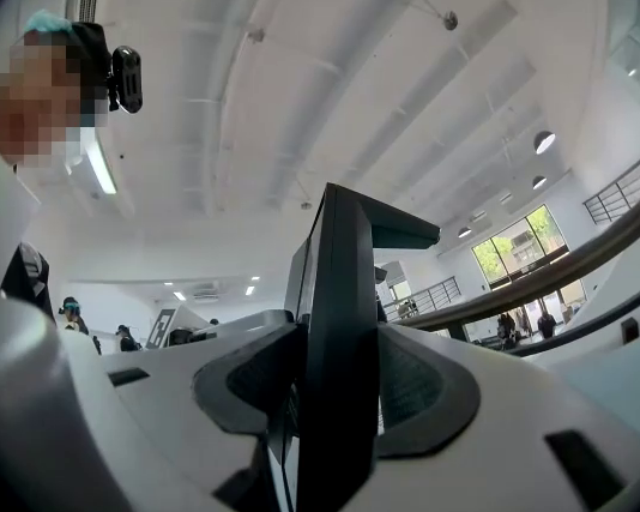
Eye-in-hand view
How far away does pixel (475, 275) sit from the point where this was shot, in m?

5.080 m

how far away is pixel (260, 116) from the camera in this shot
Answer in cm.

201.0 cm

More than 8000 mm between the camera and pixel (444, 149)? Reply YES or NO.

NO

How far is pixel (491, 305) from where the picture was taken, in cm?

44.6 cm

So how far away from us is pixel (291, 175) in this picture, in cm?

315.4 cm

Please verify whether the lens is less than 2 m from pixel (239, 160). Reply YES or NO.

NO

